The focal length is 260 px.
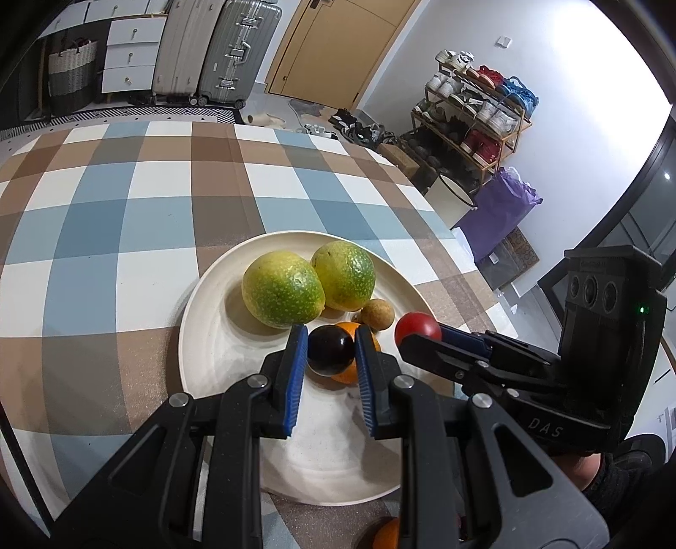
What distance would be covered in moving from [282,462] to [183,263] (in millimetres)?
169

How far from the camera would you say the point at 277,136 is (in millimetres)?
402

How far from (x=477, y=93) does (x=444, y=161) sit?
0.55 m

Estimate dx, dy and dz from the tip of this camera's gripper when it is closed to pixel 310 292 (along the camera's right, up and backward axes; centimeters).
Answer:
(-1.3, 1.7, -3.9)

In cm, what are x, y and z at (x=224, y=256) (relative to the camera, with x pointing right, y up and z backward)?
(-7.7, 0.5, -17.7)

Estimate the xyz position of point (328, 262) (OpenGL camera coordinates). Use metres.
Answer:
(-0.002, 0.001, -0.197)

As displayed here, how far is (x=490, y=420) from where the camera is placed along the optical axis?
2.17 inches

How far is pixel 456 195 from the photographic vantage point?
1.21 meters

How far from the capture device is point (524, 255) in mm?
1305

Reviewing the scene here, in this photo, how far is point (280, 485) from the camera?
11.6 centimetres

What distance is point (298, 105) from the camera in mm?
1935

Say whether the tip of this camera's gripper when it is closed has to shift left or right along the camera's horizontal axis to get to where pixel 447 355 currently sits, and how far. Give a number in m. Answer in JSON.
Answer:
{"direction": "right", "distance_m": 0.077}

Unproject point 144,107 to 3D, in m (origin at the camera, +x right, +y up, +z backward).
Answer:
(-1.271, 1.072, -1.182)

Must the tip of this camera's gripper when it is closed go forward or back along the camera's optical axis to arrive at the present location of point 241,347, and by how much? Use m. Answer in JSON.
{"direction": "forward", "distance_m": 0.039}

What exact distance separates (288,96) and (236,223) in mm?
2331

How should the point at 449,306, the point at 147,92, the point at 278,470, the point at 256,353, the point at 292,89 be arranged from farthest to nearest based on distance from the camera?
the point at 292,89 → the point at 147,92 → the point at 449,306 → the point at 256,353 → the point at 278,470

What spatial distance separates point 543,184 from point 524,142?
299 millimetres

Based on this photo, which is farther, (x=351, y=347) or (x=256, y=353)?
(x=256, y=353)

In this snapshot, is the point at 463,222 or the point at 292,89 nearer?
the point at 463,222

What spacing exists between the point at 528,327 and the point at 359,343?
1.95 m

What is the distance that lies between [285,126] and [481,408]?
1.83 m

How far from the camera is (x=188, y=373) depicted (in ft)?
0.40

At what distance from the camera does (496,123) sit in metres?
1.11

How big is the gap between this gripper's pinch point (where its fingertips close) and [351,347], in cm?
1.3

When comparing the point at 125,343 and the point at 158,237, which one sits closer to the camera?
the point at 125,343

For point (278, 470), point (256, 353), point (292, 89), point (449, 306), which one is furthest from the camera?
point (292, 89)

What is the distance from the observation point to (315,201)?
12.74 inches
